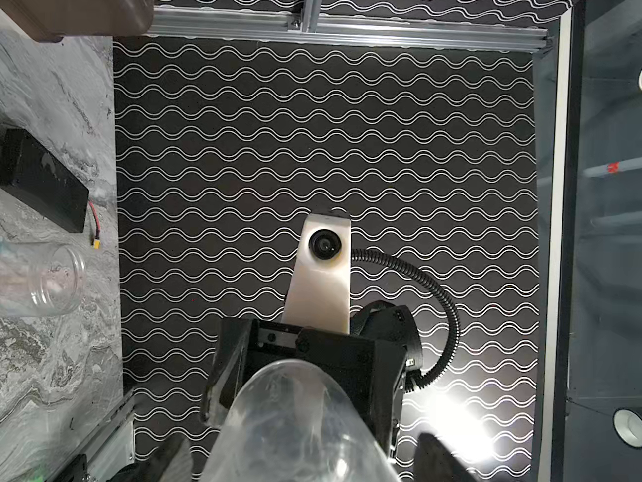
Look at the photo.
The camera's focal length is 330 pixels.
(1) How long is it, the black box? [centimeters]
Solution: 13.5 cm.
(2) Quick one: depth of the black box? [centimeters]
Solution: 39.0 cm.
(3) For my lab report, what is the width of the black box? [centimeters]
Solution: 7.0 cm.
